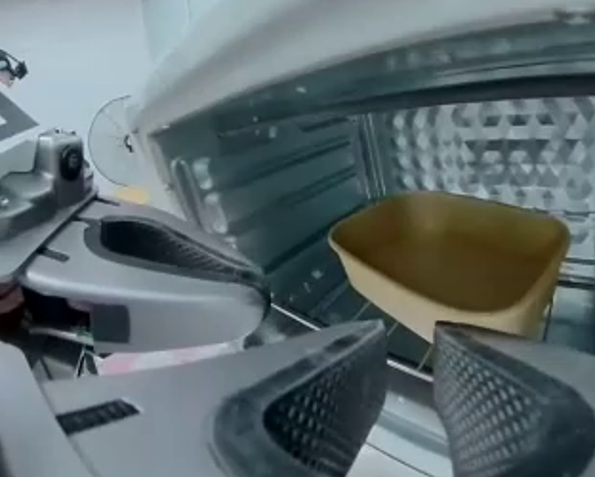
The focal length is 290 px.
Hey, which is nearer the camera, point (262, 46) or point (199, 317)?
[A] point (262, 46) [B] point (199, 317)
A
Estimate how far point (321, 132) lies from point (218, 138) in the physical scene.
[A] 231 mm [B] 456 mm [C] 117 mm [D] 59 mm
C
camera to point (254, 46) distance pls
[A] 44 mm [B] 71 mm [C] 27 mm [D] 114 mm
B
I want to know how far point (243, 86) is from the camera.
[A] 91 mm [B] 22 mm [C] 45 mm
A
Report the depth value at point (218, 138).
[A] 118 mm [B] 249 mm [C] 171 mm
B
